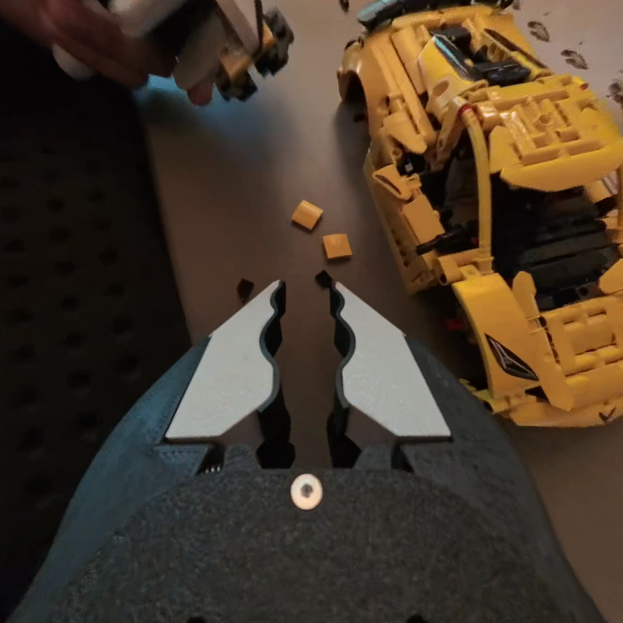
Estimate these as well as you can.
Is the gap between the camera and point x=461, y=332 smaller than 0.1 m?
no
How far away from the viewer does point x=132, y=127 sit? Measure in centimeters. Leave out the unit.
18.6
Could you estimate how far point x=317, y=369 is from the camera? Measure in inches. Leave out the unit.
6.2
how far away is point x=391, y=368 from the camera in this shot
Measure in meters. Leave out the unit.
0.081
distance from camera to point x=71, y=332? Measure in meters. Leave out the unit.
0.138
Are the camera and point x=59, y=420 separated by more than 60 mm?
yes
